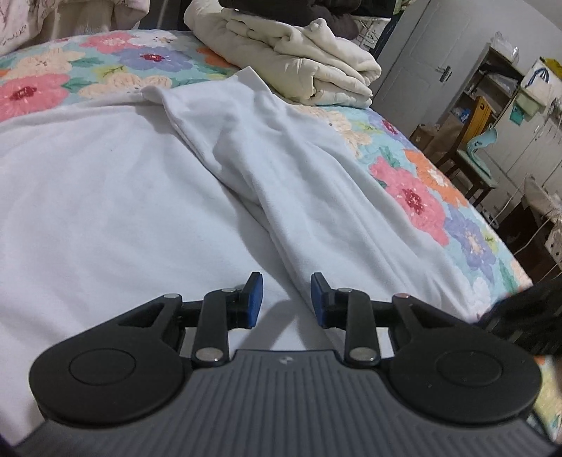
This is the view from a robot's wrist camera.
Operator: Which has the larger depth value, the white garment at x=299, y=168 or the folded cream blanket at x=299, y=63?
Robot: the folded cream blanket
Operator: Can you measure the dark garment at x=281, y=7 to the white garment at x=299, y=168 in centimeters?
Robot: 35 cm
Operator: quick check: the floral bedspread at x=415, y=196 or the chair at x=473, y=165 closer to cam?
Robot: the floral bedspread
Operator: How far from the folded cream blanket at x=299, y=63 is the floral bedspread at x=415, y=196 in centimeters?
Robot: 28 cm
